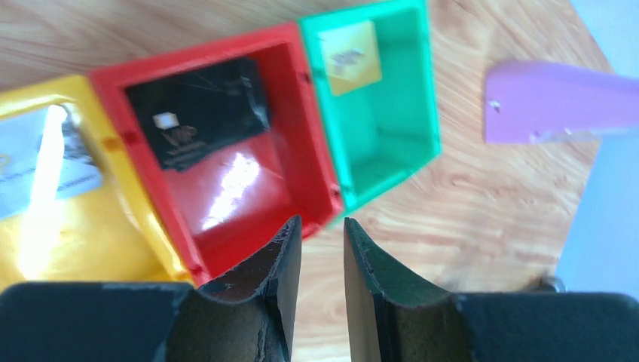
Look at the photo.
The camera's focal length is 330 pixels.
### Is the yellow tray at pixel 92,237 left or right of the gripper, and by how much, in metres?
left: 0.168 m

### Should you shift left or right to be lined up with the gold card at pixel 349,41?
right

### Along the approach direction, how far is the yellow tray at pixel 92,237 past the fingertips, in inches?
1.4 in

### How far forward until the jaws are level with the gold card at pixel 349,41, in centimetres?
19.2 cm

